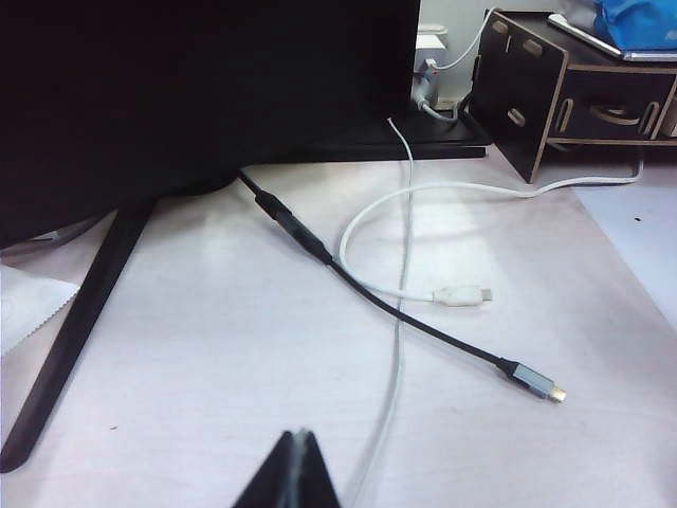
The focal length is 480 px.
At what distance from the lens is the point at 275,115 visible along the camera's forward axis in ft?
1.219

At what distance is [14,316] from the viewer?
294mm

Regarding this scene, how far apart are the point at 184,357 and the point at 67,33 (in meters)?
0.184

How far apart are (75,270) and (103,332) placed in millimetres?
71

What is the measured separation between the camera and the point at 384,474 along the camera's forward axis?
8.87 inches

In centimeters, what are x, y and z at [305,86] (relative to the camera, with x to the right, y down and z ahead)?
(-3.3, -13.2, 37.6)

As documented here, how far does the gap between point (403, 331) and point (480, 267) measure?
0.093 meters

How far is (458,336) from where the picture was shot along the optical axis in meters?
0.298

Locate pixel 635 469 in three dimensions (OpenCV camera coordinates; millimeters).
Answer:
(137, 102, 230)

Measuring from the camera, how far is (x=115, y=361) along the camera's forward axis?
10.85 inches

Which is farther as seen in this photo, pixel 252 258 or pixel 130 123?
pixel 252 258

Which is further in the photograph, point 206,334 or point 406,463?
point 206,334

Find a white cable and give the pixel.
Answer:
(397, 350)

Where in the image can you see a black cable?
(425, 329)

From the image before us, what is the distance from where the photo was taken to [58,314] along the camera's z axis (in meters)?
0.300

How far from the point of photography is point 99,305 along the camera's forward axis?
30.8 cm

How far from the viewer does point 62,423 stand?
243 millimetres

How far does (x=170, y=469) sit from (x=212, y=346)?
76 mm

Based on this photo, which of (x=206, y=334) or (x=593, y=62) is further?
(x=593, y=62)
